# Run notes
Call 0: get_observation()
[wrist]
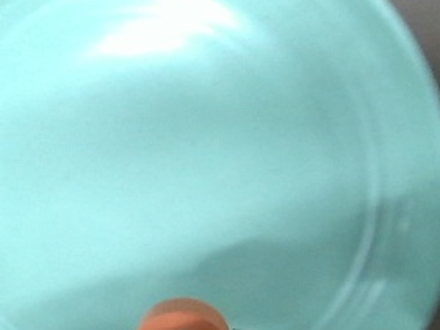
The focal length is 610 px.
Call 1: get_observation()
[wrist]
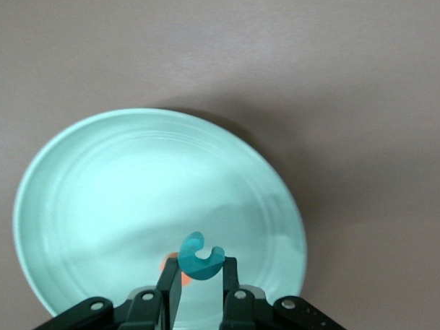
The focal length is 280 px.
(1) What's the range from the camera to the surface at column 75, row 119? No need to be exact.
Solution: Around 19 cm.
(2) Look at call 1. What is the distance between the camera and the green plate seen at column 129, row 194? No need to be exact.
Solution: That's 20 cm.
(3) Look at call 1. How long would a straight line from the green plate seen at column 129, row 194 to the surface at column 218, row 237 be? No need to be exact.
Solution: I get 7 cm.
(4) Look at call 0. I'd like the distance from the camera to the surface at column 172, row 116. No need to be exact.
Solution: Its depth is about 20 cm.
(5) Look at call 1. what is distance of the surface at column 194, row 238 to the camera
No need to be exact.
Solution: Somewhere near 14 cm.
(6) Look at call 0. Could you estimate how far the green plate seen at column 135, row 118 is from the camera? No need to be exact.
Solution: Depth: 20 cm.
